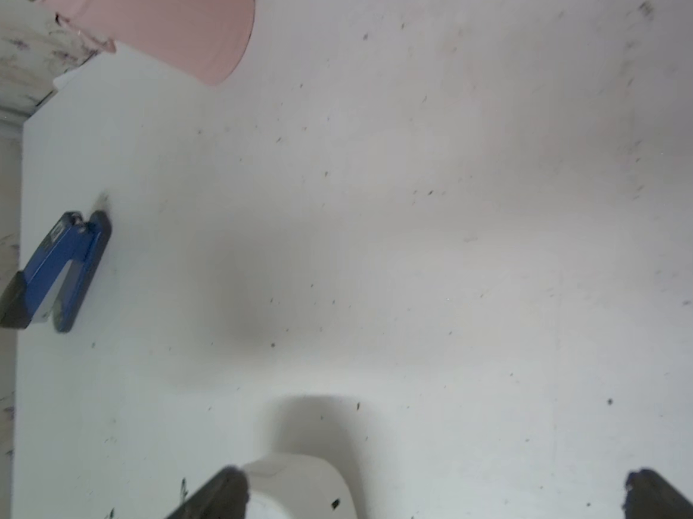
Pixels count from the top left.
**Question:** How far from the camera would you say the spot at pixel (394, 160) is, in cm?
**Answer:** 25.0

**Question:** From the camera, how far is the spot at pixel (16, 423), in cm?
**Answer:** 63.7

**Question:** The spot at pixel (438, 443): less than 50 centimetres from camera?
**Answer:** Yes

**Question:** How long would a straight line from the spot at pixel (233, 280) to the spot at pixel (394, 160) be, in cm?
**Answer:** 16.8

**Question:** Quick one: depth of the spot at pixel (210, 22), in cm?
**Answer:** 34.4

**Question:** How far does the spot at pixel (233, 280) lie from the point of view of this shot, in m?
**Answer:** 0.347

